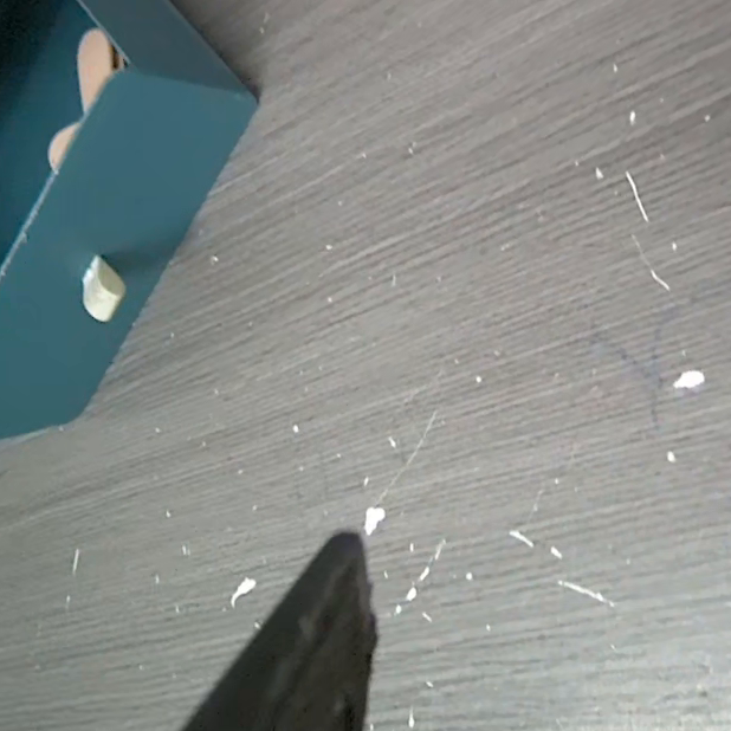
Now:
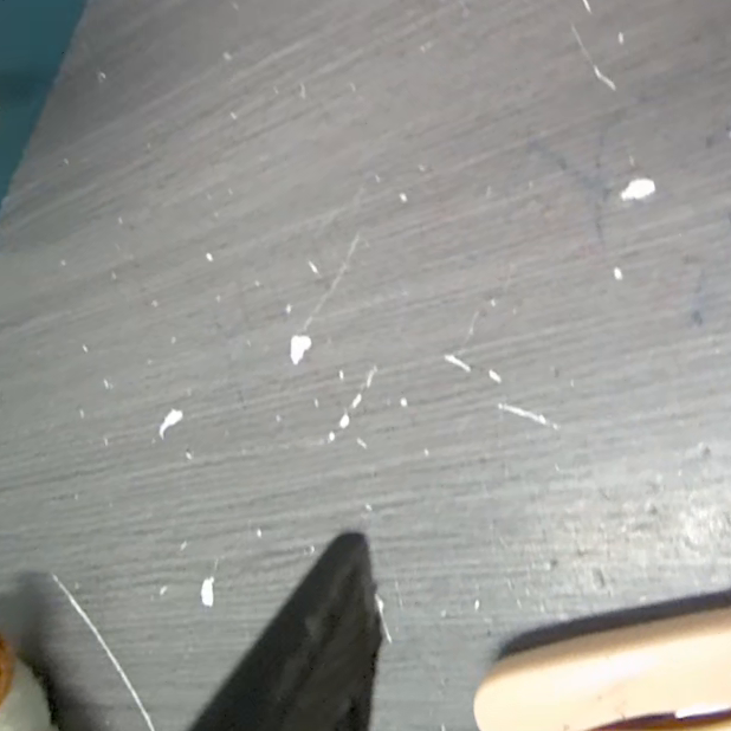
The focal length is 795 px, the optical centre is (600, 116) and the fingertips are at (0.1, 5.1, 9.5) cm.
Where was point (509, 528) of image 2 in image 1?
[565, 709]
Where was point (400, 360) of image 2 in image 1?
[467, 534]
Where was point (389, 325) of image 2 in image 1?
[459, 500]
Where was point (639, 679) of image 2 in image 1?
out of view
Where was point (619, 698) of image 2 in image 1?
out of view
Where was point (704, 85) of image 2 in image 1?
out of view
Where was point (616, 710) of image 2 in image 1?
out of view
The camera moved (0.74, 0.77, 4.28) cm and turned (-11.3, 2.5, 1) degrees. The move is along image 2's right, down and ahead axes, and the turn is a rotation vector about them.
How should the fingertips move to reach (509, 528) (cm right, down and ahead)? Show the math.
Same point in image 1: (565, 709)
Lens distortion: small
Corrected for the turn = (565, 709) rotated by (11.3, -2.5, -1) degrees = (544, 496)
Shift in x = 544 − 509 = 35 px
Pixels from centre = 544 − 600 = -56 px
Depth = (focal length × move right − pixels from centre × move ahead) / shift = (795 × 0.74 − (-56) × 4.28) / 35 = (588.3 − (-239.68)) / 35 = 827.98 / 35 = 23.7 cm
Right of the camera ≈ -2.7 cm
Down from the camera ≈ 11.5 cm
Offset = (right, down, depth) − fingertips = (-2.7, 11.5, 23.7) − (0.1, 5.1, 9.5) = (-2.8, 6.4, 14.2) cm
Would closing now pinch that exact spot? no
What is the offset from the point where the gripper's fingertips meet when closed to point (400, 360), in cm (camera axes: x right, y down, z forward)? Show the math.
Same point in image 1: (467, 534)
Lens distortion: small
Corrected for the turn = (467, 534) rotated by (11.3, -2.5, -1) degrees = (448, 355)
Shift in x = 448 − 400 = 48 px
Pixels from centre = 448 − 600 = -152 px
Depth = (focal length × move right − pixels from centre × move ahead) / shift = (795 × 0.74 − (-152) × 4.28) / 48 = (588.3 − (-650.56)) / 48 = 1238.86 / 48 = 25.8 cm
Right of the camera ≈ -6.5 cm
Down from the camera ≈ 7.4 cm
Offset = (right, down, depth) − fingertips = (-6.5, 7.4, 25.8) − (0.1, 5.1, 9.5) = (-6.6, 2.3, 16.3) cm
Would closing now pinch that exact spot? no
